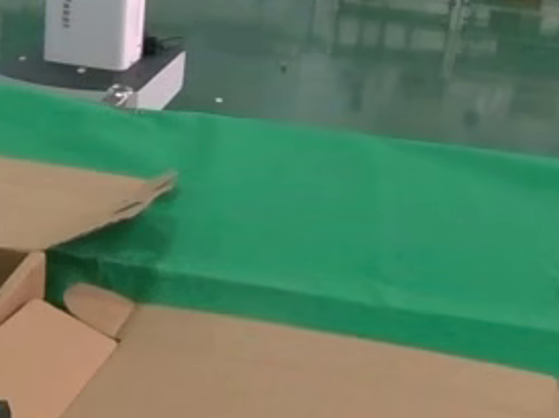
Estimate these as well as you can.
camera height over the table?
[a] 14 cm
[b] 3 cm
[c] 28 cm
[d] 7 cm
c
